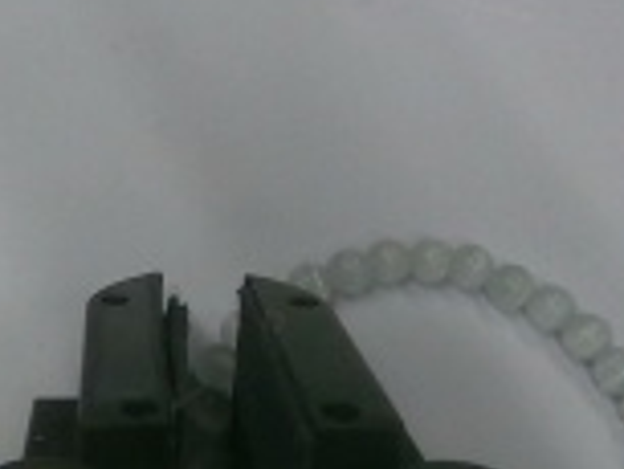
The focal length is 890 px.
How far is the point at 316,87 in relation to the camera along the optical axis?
0.139 m

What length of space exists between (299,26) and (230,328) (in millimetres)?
59

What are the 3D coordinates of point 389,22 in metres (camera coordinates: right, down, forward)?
(0.011, -0.033, 0.148)

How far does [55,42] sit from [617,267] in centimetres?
8.7

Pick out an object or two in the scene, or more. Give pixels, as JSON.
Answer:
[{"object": "white bead bracelet", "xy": [556, 344]}]

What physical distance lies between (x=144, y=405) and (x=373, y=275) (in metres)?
0.058

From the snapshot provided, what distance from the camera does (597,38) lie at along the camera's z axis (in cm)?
15.6

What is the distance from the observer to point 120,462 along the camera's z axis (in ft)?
0.232

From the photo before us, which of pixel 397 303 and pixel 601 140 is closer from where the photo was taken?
pixel 397 303

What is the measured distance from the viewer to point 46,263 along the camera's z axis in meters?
0.116

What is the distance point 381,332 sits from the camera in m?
0.123

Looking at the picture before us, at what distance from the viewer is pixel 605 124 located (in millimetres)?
148

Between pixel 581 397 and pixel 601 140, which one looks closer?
pixel 581 397

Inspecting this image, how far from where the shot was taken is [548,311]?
131 millimetres

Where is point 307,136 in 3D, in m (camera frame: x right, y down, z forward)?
(-0.001, -0.014, 0.135)

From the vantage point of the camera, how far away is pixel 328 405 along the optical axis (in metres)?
0.074

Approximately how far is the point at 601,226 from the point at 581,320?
1.6cm
